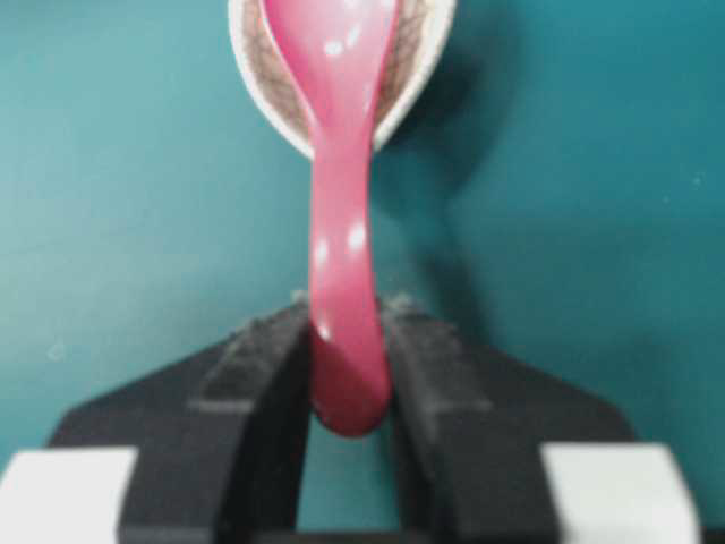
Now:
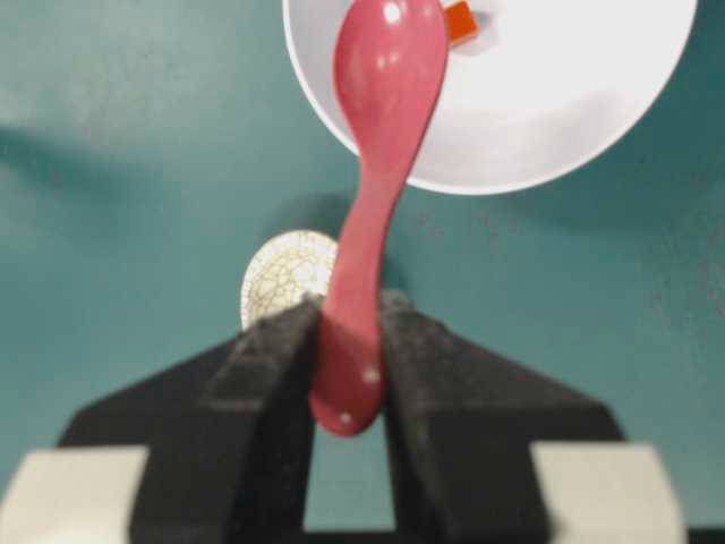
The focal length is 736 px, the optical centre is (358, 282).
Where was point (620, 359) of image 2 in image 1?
out of view
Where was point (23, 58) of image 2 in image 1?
out of view
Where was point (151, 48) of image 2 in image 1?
out of view
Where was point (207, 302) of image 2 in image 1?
[178, 74]
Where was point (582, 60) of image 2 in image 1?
out of view
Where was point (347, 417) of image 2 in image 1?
moved
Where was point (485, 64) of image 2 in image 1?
out of view
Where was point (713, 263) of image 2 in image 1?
out of view
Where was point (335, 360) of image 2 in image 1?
moved
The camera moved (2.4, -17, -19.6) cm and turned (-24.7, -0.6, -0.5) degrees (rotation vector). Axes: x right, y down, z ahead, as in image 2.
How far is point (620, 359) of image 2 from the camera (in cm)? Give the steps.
Same point in image 1: out of view, so can't triangulate
Depth by eye ≈ 33.5 cm
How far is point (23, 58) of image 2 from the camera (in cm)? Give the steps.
Same point in image 1: out of view, so can't triangulate
Depth by eye ≈ 39.7 cm
